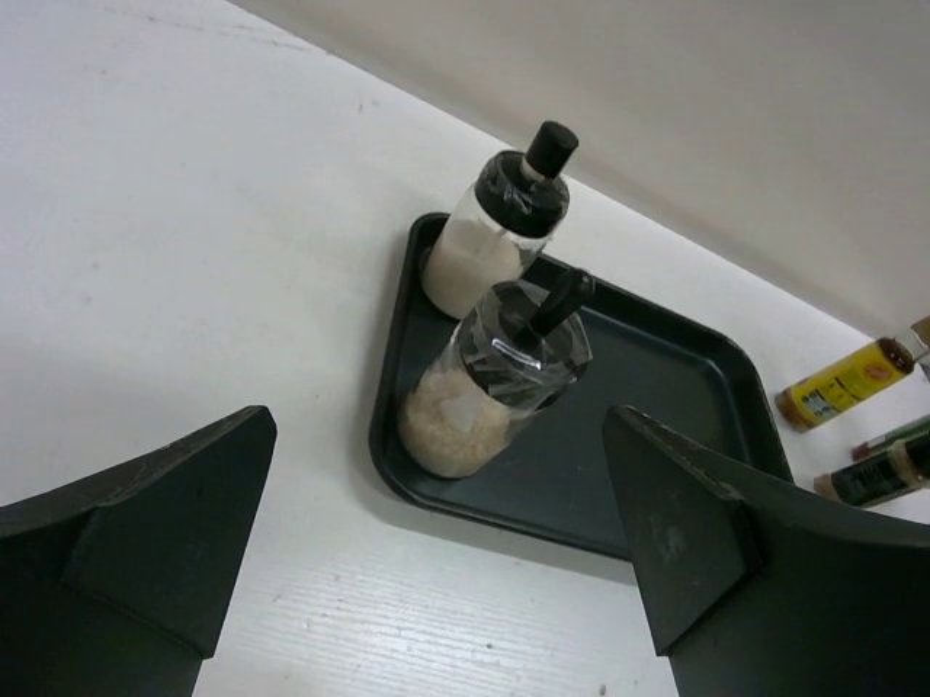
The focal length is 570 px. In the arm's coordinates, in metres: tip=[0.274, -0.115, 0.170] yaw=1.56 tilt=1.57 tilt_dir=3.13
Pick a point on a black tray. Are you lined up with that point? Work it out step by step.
Black tray: at (663, 363)
Where the gripper would land if lowered vertically: (281, 590)
Error right in the picture ≈ 0.287 m
Error up in the picture ≈ 0.229 m
Picture right, in the arm's axes = (cos(yaw), sin(yaw)) = (cos(1.56), sin(1.56)) = (0.011, 1.000)
Picture up, in the arm's axes = (-sin(yaw), cos(yaw)) = (-1.000, 0.011)
Move = error right × picture right + error up × picture up = 0.287 × (0.011, 1.000) + 0.229 × (-1.000, 0.011) = (-0.226, 0.290) m
Target = tip + move = (0.274, -0.115) + (-0.226, 0.290) = (0.048, 0.175) m
Length of the move = √((-0.226)² + 0.290²) = 0.368 m
Lined up (within 0.02 m)? 0.368 ≥ 0.02, so no
